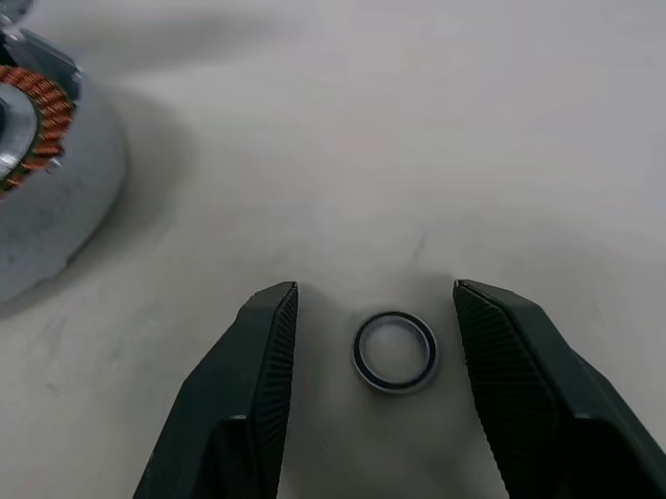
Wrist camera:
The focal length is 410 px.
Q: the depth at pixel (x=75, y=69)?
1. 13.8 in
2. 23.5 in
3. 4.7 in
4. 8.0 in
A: 3.
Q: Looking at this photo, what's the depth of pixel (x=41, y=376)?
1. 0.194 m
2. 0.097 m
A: 2.
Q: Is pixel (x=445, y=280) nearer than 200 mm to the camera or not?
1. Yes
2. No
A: 1.
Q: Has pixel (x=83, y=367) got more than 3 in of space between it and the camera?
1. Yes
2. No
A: 1.
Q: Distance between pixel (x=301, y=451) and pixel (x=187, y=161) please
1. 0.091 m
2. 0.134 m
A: 1.
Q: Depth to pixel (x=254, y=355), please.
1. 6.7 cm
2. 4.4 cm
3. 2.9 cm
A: 1.
